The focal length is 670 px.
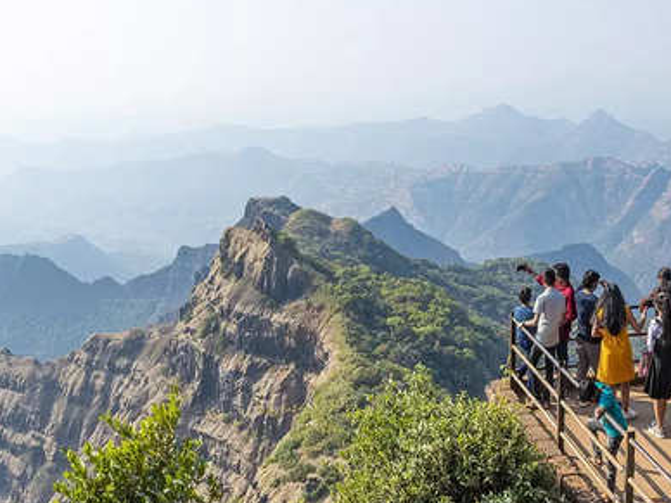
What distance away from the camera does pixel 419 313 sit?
7032 centimetres

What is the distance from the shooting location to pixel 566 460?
901 centimetres

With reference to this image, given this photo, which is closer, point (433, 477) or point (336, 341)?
point (433, 477)

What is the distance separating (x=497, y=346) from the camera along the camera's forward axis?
7345cm

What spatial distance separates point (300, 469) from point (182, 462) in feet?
131

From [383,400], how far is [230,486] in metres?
52.7

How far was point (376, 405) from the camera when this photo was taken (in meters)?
9.63

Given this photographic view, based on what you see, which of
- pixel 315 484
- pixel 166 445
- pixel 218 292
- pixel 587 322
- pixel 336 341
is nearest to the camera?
pixel 166 445

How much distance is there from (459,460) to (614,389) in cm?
365

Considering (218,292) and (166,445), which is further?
(218,292)

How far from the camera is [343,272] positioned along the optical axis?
79.5 metres

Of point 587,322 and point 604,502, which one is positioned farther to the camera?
point 587,322

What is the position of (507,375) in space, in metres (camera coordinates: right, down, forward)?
(3.10, 2.26, 11.85)

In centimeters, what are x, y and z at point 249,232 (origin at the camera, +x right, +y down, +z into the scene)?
(-992, -198, 7872)

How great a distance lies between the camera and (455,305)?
260ft

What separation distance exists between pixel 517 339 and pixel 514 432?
11.2 ft

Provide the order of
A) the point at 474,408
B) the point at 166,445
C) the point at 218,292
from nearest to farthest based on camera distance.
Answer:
the point at 166,445 → the point at 474,408 → the point at 218,292

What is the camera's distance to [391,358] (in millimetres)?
57253

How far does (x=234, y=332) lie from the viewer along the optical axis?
232ft

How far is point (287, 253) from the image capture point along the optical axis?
7336 centimetres

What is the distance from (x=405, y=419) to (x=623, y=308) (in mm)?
3481

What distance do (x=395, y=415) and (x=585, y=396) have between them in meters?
3.77

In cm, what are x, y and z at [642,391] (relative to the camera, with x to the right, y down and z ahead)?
(556, 256, 1185)
